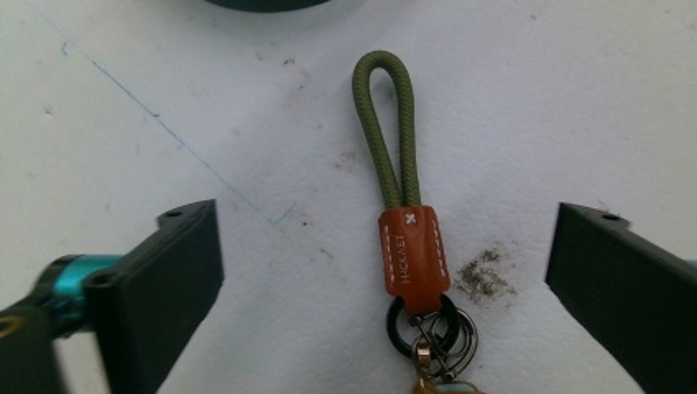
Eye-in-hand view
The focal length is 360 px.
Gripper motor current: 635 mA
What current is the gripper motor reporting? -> 635 mA
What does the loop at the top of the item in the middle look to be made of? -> It looks like braided fabric cord.
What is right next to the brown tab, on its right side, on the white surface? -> A dark, speckled smudge
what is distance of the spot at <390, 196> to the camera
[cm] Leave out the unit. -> 14.1
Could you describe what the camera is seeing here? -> A keychain with a green cord loop, a reddish-brown tab and several metal rings lies on a scuffed white surface. Dark gripper fingers reach in from the left and right, and there is a thin blue line and some dark smudges on the surface.
